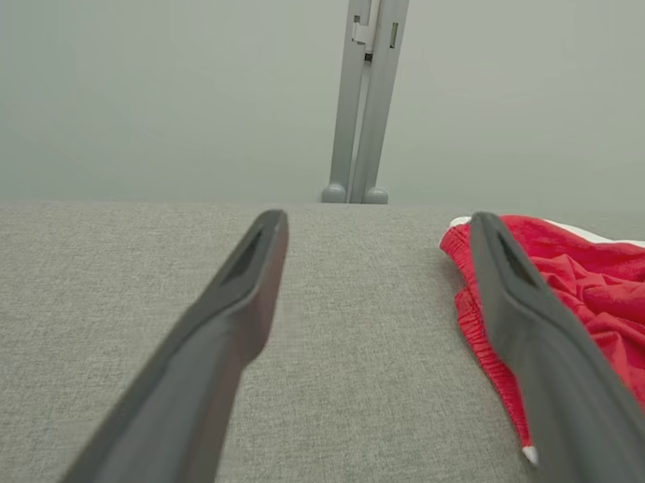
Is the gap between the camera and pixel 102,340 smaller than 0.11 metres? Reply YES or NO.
NO
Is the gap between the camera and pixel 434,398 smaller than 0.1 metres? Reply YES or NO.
NO
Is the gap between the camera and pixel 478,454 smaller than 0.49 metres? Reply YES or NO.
YES
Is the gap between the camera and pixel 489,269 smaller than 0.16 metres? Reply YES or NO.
YES
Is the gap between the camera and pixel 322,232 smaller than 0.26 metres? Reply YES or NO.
NO
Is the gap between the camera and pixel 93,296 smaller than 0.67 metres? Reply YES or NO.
YES
